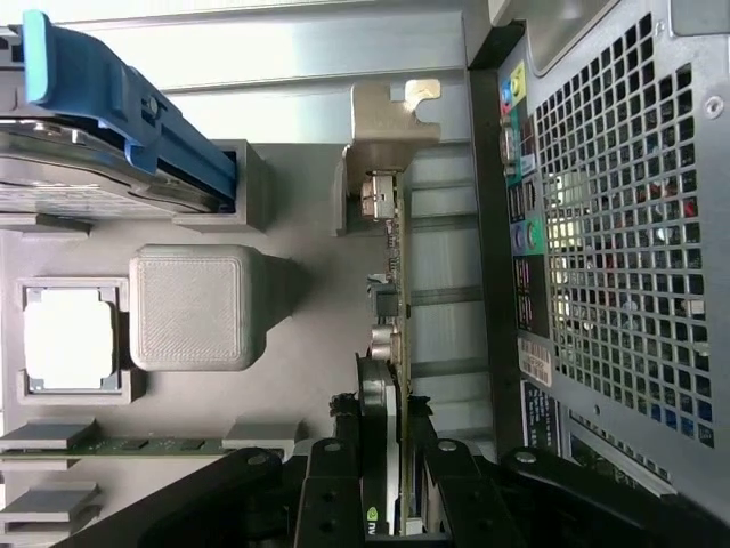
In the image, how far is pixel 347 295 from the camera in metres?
0.241

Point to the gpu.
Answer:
(398, 275)

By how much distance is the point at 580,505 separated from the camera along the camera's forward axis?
88mm

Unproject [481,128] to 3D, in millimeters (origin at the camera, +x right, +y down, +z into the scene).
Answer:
(60, -77, 228)

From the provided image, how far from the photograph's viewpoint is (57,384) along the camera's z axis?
0.731ft

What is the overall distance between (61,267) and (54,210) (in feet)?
0.178

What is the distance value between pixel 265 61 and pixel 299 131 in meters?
0.043

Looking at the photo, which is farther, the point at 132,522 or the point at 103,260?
the point at 103,260

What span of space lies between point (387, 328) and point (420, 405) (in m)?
0.032

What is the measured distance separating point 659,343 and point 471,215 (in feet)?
0.442

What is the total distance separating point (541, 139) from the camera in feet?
0.614

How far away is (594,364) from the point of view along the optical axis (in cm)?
16.0

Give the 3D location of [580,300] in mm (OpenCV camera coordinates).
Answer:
(80, 8, 166)

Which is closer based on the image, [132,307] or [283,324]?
[132,307]

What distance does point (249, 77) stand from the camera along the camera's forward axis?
0.796 feet

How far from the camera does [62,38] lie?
0.081 m

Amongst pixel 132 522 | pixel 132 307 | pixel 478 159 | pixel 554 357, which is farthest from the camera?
pixel 478 159

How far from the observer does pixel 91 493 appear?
23.4 cm

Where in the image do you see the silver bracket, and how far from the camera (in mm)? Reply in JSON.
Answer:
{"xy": [388, 120], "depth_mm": 123}
